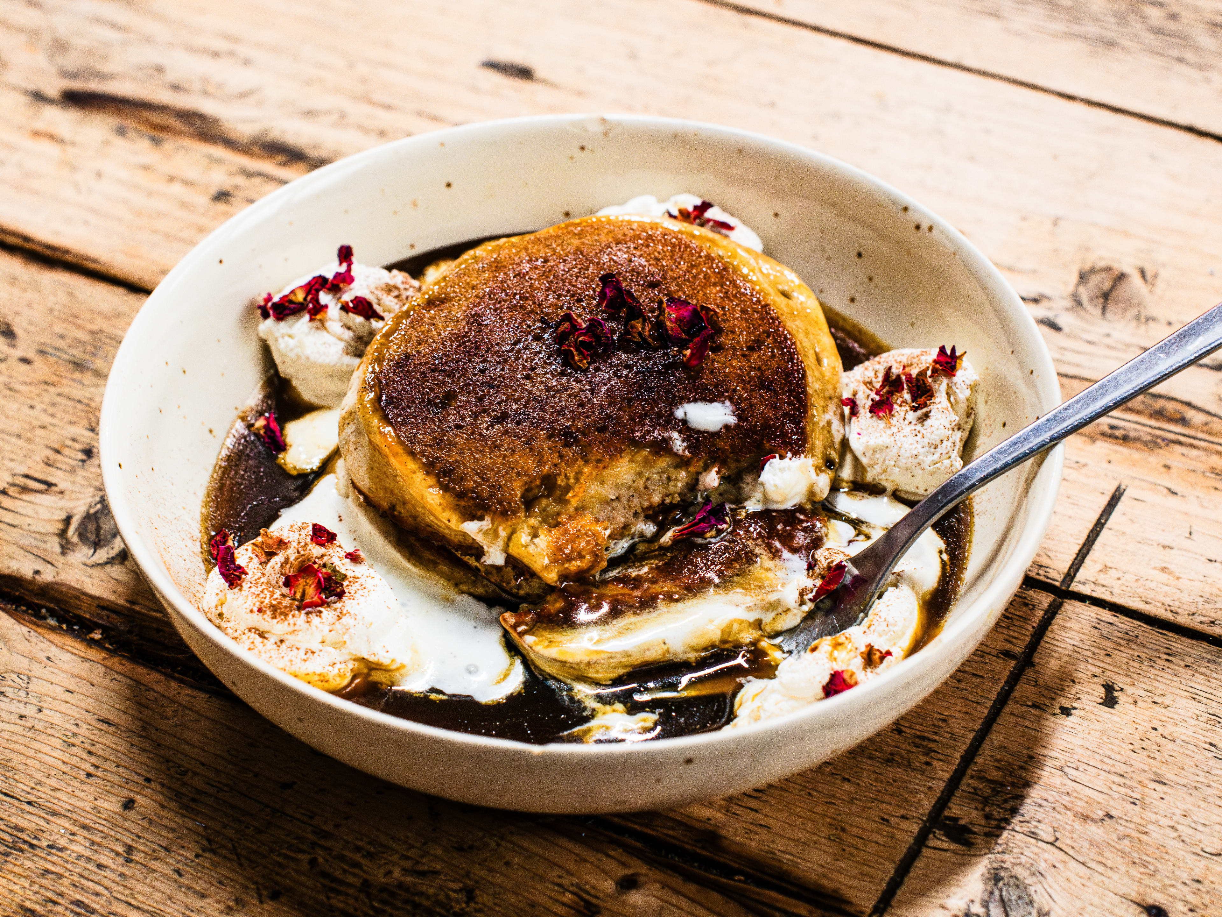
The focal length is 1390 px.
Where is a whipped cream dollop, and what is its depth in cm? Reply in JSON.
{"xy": [419, 602], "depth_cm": 29.7}
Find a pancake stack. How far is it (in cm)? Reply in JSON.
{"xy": [586, 393], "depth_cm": 30.0}
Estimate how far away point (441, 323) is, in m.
0.312
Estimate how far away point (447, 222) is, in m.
0.365
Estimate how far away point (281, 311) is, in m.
0.330
